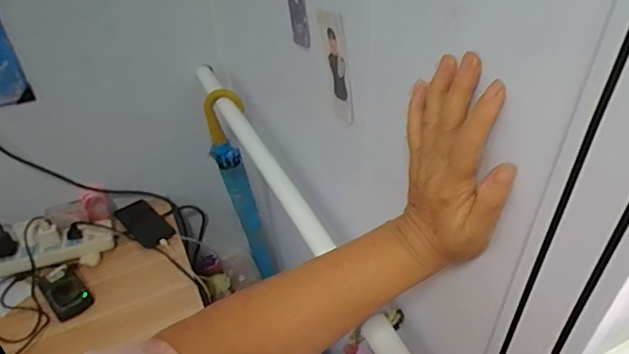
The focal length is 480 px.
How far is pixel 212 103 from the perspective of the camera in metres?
0.939

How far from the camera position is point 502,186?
0.329 metres

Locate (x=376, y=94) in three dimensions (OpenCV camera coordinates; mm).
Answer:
(128, -169, 994)

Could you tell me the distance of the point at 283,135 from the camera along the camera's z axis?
1.010 m

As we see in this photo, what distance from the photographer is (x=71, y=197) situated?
1043 millimetres

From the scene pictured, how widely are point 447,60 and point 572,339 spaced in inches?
8.12

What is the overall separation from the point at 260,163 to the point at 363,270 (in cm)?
69.6

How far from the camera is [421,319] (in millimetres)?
582

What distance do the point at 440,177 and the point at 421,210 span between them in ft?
0.114

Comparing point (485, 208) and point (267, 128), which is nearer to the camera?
point (485, 208)

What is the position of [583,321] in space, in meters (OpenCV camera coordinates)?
(0.168, 0.090, 0.301)

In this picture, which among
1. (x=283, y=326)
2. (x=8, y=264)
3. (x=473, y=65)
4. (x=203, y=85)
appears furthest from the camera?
(x=203, y=85)

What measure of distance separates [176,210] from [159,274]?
0.191 meters

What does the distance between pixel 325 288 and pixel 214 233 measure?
0.948 m

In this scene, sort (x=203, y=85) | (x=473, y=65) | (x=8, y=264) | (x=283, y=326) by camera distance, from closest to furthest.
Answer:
(x=473, y=65), (x=283, y=326), (x=8, y=264), (x=203, y=85)

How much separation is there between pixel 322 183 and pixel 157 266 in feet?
1.323

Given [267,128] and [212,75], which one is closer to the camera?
[267,128]

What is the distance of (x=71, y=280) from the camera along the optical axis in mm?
957

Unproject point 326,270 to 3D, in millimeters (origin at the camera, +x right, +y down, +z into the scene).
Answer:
(10, 75, 386)

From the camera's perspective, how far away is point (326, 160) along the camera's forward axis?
108.3cm

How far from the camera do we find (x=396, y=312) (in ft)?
1.886

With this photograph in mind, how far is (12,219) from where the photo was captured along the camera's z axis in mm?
1091

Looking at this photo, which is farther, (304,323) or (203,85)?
(203,85)
